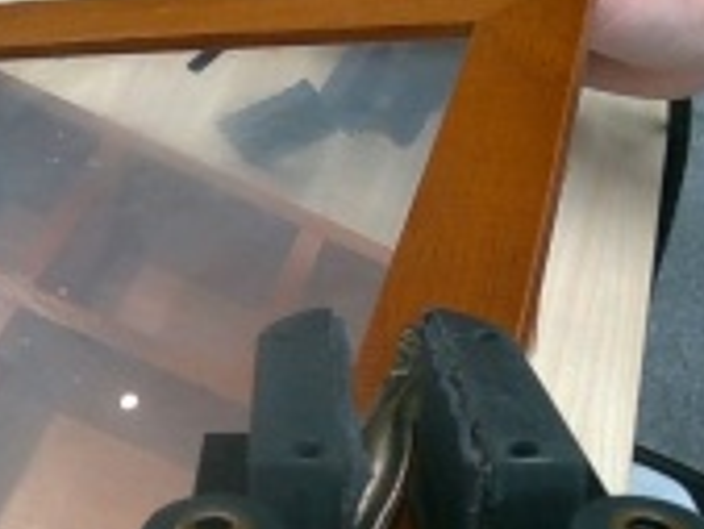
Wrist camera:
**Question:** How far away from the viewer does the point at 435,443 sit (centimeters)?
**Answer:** approx. 9.0 centimeters

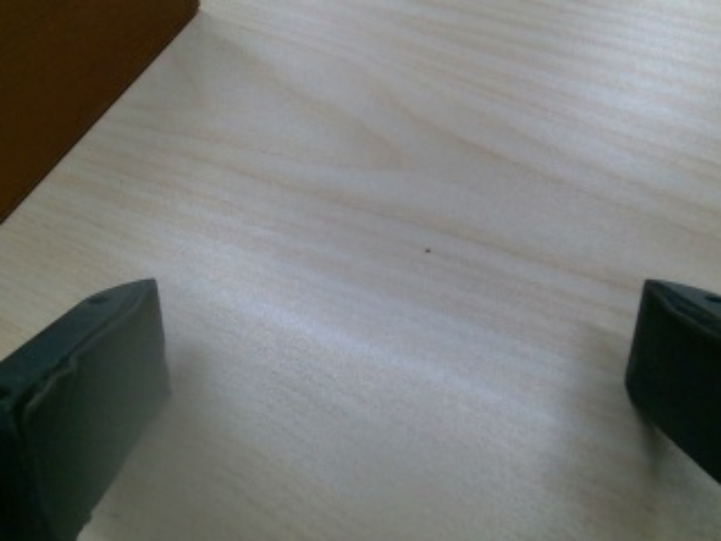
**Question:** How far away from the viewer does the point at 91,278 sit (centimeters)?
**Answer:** approx. 11.6 centimeters

